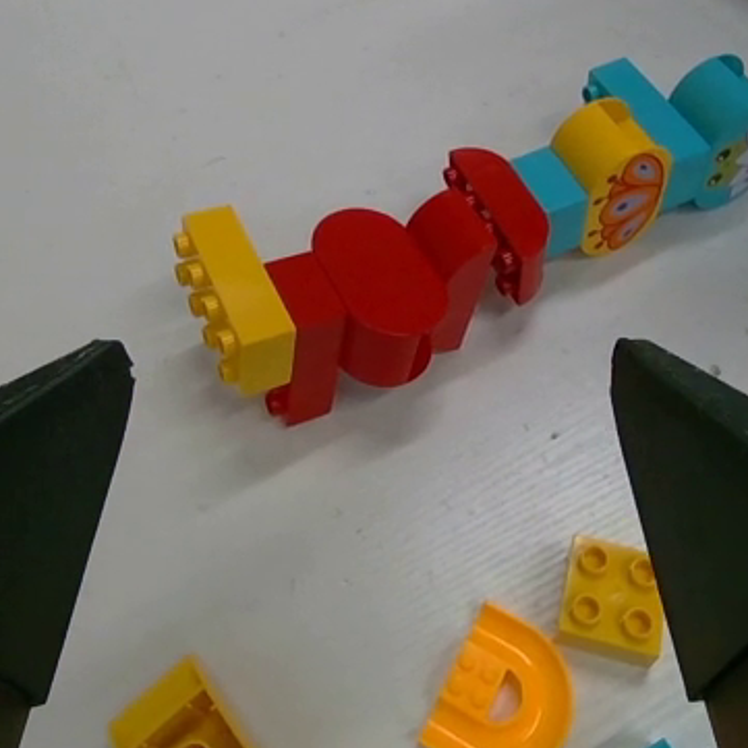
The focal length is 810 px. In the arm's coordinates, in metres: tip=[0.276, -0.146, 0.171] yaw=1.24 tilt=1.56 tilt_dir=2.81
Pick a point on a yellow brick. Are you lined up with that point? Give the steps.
Yellow brick: pixel (249, 324)
Spot straight below the gripper: (420, 611)
Offset right in the picture ≈ -0.050 m
Offset up in the picture ≈ 0.072 m
Picture right, in the arm's axes = (cos(yaw), sin(yaw)) = (cos(1.24), sin(1.24)) = (0.325, 0.946)
Picture up, in the arm's axes = (-sin(yaw), cos(yaw)) = (-0.946, 0.325)
Move = offset right · picture right + offset up · picture up = -0.050 · (0.325, 0.946) + 0.072 · (-0.946, 0.325) = (-0.084, -0.024) m
New position = tip + move = (0.276, -0.146) + (-0.084, -0.024) = (0.192, -0.170) m
Length of the move = √((-0.084)² + (-0.024)²) = 0.087 m
Lined up (within 0.02 m)? 0.087 ≥ 0.02, so no
